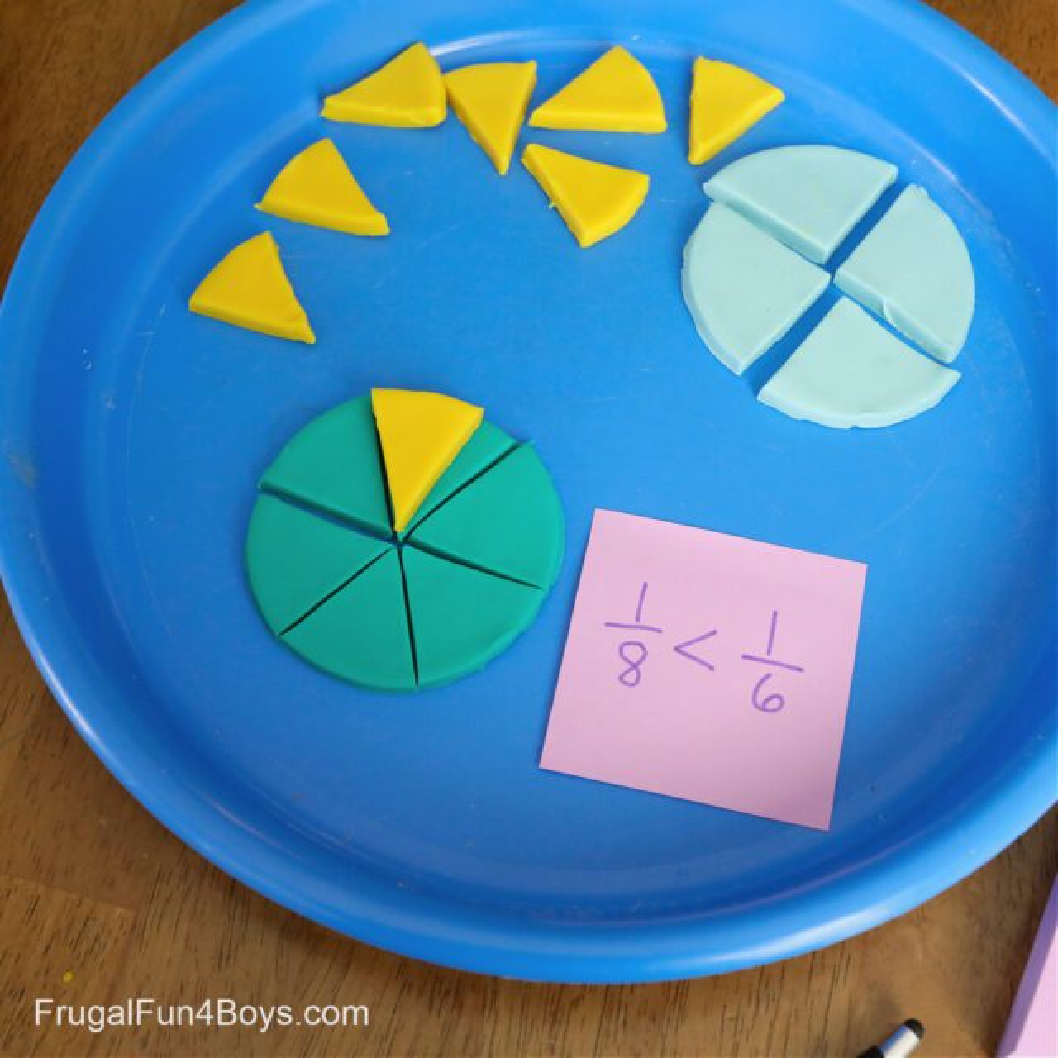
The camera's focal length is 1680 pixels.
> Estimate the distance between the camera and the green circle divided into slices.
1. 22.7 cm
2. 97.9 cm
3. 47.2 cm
3. 47.2 cm
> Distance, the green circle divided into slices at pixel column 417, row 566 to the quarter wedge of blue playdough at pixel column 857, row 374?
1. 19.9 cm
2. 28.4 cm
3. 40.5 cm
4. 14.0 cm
4. 14.0 cm
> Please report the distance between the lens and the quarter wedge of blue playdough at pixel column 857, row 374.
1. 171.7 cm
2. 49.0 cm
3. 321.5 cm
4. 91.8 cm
2. 49.0 cm
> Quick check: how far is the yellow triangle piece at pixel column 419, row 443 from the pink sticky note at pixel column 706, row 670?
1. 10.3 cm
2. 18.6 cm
1. 10.3 cm
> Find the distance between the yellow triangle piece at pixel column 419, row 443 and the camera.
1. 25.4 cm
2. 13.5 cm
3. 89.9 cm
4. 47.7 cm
4. 47.7 cm
